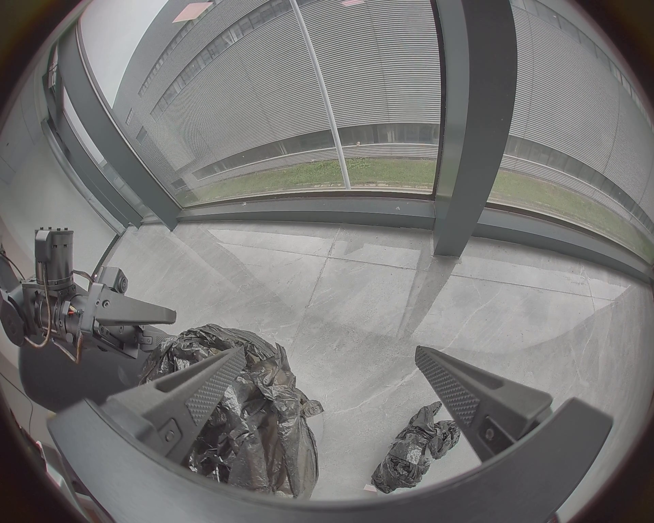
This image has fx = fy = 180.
Compute the depth of the spot at pixel (371, 225) in camera coordinates. In inches, please. Format: JSON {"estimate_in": 17.9}
I'd like the distance from the camera to the spot at pixel (453, 248). In inches, please. Format: JSON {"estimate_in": 12.3}
Report the depth value at the spot at pixel (344, 329). In inches, please. Format: JSON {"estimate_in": 13.1}
Say the depth of the spot at pixel (432, 316). In inches, please. Format: JSON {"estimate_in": 11.4}
Give me the depth of the spot at pixel (357, 105). In inches, please. Format: JSON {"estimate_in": 11.4}
Estimate how far from the lens the spot at pixel (402, 357) is. In inches, please. Format: JSON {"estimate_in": 10.7}
